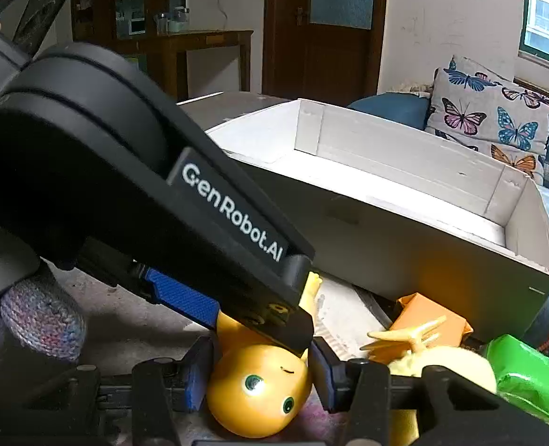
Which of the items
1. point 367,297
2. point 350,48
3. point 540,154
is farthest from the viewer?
point 350,48

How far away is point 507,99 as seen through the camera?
4.030ft

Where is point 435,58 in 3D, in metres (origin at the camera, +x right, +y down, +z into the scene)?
(0.898, -0.938, 1.659)

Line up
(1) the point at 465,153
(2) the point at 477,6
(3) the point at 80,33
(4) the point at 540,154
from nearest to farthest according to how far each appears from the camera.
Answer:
(1) the point at 465,153, (4) the point at 540,154, (2) the point at 477,6, (3) the point at 80,33

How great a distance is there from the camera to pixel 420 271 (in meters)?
0.203

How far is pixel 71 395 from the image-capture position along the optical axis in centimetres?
6.7

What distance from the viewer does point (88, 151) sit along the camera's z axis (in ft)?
0.184

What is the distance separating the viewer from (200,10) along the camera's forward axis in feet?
7.882

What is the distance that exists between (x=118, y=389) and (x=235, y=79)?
2.730 metres

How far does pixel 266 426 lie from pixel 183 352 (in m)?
0.087

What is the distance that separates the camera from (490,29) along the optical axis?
140.6 cm

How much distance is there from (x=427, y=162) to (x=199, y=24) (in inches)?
106.46

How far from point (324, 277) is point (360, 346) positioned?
64mm

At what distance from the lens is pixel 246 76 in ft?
8.084

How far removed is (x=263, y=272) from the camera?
3.49 inches

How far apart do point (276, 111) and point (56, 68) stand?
0.333 m

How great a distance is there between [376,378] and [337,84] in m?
2.471

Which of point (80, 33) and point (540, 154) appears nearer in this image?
point (540, 154)

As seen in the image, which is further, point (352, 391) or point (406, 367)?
point (406, 367)

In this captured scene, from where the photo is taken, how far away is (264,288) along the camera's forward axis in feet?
0.297

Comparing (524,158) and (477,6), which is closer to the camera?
(524,158)

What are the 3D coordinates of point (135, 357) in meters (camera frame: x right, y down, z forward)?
(-0.078, 0.074, 0.177)

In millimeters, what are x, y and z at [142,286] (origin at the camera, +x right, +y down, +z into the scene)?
(-61, 28, 152)
